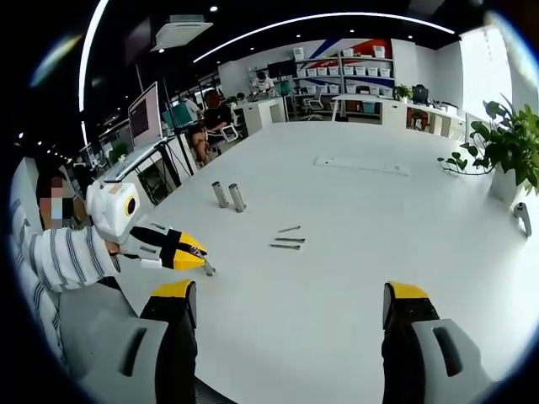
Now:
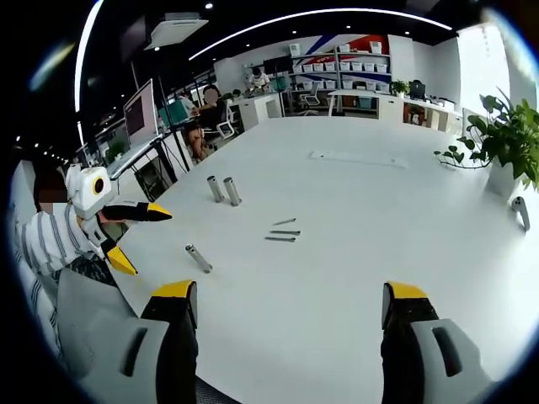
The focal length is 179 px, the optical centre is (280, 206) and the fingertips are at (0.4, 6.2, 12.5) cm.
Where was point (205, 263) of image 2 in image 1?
[209, 267]
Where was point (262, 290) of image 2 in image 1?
[265, 296]
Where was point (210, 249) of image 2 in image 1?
[214, 254]
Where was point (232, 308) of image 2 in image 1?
[235, 312]
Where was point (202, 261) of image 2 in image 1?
[206, 264]
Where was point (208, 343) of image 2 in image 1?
[209, 346]
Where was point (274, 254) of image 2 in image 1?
[279, 261]
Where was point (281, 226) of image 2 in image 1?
[286, 233]
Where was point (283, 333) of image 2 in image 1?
[286, 338]
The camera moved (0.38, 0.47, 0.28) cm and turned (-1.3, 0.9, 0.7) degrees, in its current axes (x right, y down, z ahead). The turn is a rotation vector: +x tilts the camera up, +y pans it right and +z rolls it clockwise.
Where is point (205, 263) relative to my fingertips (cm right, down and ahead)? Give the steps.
Same point in image 1: (209, 267)
Lens distortion: small
With the camera's turn undone = (209, 267) rotated by (1.3, -0.9, -0.7) degrees = (207, 264)
Shift in x = 207 - 205 = 2 px, too small to triangulate
Depth by eye ≈ 25.8 cm
Right of the camera ≈ -11.9 cm
Down from the camera ≈ 9.2 cm
From the fingertips = (right, down, depth) - fingertips = (-11.9, 9.2, 25.8) - (0.4, 6.2, 12.5) = (-12.3, 3.0, 13.3) cm
Is that point where the fingertips would close? no
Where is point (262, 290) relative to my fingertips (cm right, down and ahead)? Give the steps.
Same point in image 1: (265, 296)
Lens distortion: small
With the camera's turn undone = (265, 296) rotated by (1.3, -0.9, -0.7) degrees = (263, 291)
Shift in x = 263 - 262 = 1 px, too small to triangulate
Depth by eye ≈ 22.9 cm
Right of the camera ≈ -2.5 cm
Down from the camera ≈ 11.8 cm
From the fingertips = (right, down, depth) - fingertips = (-2.5, 11.8, 22.9) - (0.4, 6.2, 12.5) = (-2.9, 5.6, 10.4) cm
Is that point where the fingertips would close? no
